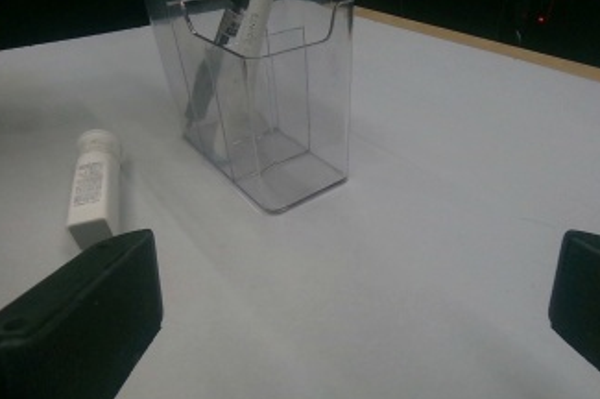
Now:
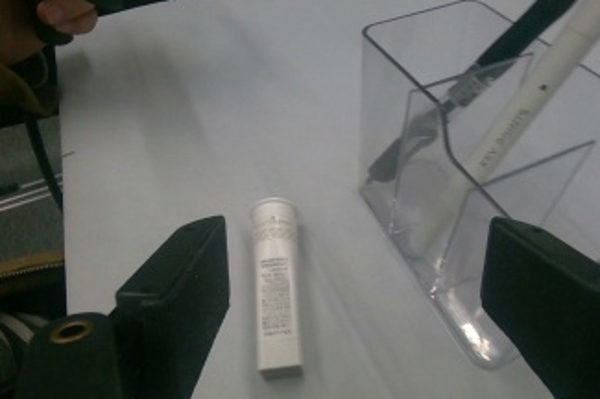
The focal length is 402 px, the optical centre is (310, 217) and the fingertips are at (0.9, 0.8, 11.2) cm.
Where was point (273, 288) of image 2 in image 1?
[87, 180]
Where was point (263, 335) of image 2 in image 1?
[73, 206]
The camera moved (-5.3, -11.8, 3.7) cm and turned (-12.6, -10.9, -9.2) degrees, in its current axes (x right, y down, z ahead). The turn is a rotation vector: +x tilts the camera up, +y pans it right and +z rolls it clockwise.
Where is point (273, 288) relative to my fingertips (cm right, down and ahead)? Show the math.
In image 1: (87, 180)
Lens distortion: small
With the camera's turn undone = (87, 180) rotated by (12.6, 10.9, 9.2) degrees = (185, 66)
Parallax in y = 66 - 288 = -222 px
Pixels from centre = 66 - 217 = -151 px
Depth = (focal length * move down - pixels from centre * move ahead) / parallax = (402 * (-11.8) - (-151) * 3.7) / (-222) = (-4743.6 - (-558.7)) / (-222) = -4184.9 / (-222) = 18.9 cm
Right of the camera = (x - centre x) * depth / focal length = (273 - 310) * 18.9 / 402 = -1.7 cm
Down from the camera = (y - centre y) * depth / focal length = (288 - 217) * 18.9 / 402 = 3.3 cm
From the fingertips = (right, down, depth) - fingertips = (-1.7, 3.3, 18.9) - (0.9, 0.8, 11.2) = (-2.6, 2.5, 7.7) cm
Between the fingers? no
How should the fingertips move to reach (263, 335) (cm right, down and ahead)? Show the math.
In image 1: (73, 206)
Lens distortion: small
With the camera's turn undone = (73, 206) rotated by (12.6, 10.9, 9.2) degrees = (171, 90)
Parallax in y = 90 - 335 = -245 px
Pixels from centre = 90 - 217 = -127 px
Depth = (focal length * move down - pixels from centre * move ahead) / parallax = (402 * (-11.8) - (-127) * 3.7) / (-245) = (-4743.6 - (-469.9)) / (-245) = -4273.7 / (-245) = 17.4 cm
Right of the camera = (x - centre x) * depth / focal length = (263 - 310) * 17.4 / 402 = -2.0 cm
Down from the camera = (y - centre y) * depth / focal length = (335 - 217) * 17.4 / 402 = 5.1 cm
From the fingertips = (right, down, depth) - fingertips = (-2.0, 5.1, 17.4) - (0.9, 0.8, 11.2) = (-2.9, 4.3, 6.2) cm
Between the fingers? no
